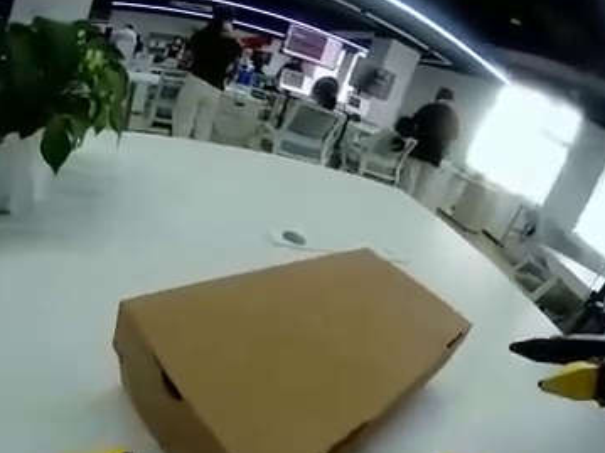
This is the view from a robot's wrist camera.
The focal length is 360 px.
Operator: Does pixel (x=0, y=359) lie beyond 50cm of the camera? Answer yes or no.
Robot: No
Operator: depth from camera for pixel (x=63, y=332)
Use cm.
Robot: 26.1cm
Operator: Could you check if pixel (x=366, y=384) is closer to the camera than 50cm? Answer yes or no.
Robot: Yes
